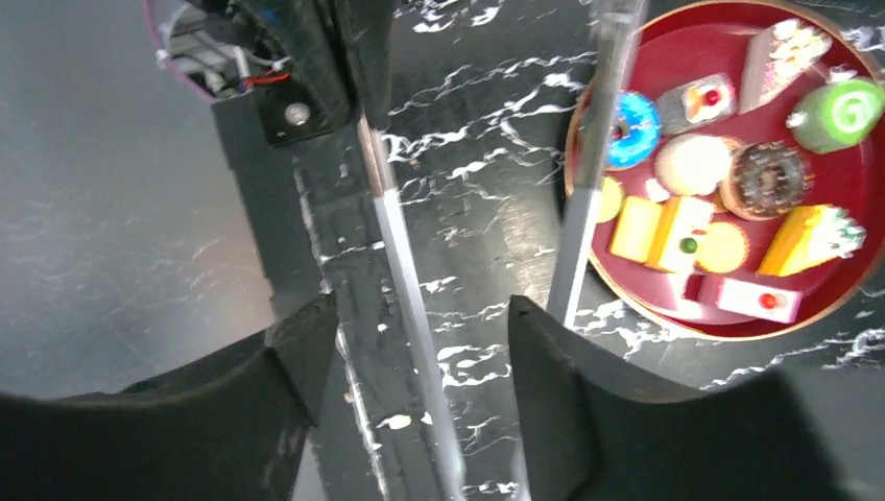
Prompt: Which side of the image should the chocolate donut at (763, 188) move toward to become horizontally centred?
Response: left

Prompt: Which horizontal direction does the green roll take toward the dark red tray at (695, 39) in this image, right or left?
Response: left

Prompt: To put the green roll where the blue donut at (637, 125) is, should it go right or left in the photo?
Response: left

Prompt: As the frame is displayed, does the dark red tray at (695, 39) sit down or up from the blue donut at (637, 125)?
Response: up

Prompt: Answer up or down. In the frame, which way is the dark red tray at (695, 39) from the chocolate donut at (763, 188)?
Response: up

